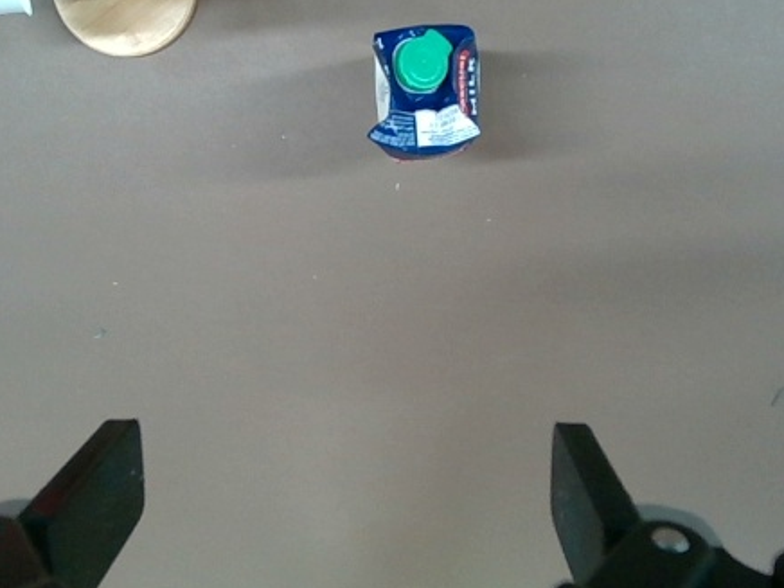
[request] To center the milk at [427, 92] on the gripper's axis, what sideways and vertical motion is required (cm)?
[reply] Right by 3.1 centimetres, up by 10.4 centimetres
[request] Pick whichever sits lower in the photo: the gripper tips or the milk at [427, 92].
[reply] The gripper tips
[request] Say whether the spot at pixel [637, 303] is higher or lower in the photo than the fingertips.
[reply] Higher
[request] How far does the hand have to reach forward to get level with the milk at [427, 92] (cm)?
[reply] About 25.2 centimetres
